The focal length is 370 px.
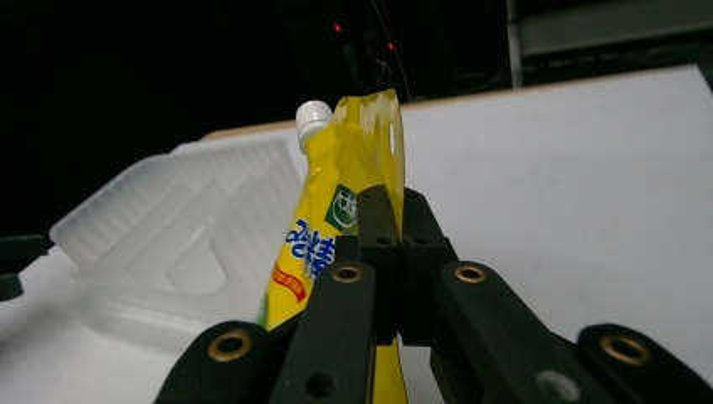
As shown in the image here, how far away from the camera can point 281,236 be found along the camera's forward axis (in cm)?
30.6

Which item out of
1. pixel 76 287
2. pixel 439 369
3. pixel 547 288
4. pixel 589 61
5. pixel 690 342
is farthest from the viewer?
pixel 589 61

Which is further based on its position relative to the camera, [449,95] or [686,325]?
[449,95]

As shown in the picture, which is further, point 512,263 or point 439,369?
point 512,263

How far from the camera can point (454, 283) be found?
6.9cm

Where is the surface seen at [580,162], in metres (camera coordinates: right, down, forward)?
(0.188, -0.033, 0.303)

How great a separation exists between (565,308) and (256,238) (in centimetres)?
21.2

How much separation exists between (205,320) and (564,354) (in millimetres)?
299

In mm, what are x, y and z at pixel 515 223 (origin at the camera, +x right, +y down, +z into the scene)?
(121, 16, 277)

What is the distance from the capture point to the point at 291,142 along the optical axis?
21.27 inches

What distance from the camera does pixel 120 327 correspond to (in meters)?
0.341

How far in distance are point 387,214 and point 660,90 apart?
1.272 feet

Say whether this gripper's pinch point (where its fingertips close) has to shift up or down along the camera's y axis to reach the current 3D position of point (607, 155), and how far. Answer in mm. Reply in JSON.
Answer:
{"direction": "up", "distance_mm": 44}

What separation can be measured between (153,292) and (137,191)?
17.5cm

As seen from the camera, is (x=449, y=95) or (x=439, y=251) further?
(x=449, y=95)

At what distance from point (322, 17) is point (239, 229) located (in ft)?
4.918

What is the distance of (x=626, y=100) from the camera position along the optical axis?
0.349 m

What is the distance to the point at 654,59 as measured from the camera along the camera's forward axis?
5.184 ft

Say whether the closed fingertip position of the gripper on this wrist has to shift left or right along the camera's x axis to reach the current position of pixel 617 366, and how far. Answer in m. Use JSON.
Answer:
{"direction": "right", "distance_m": 0.029}

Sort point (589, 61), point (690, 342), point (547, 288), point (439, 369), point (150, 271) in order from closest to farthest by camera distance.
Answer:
point (439, 369), point (690, 342), point (547, 288), point (150, 271), point (589, 61)

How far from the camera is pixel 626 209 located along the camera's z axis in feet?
0.826

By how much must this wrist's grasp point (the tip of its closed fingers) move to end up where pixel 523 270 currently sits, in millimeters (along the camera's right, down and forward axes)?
(103, 39, 131)

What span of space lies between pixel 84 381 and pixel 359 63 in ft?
5.780

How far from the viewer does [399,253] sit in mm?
83

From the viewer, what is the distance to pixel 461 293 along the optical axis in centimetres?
6.6

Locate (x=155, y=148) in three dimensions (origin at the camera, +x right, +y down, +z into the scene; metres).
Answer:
(-0.734, -0.193, 1.333)

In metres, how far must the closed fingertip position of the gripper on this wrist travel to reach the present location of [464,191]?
0.232
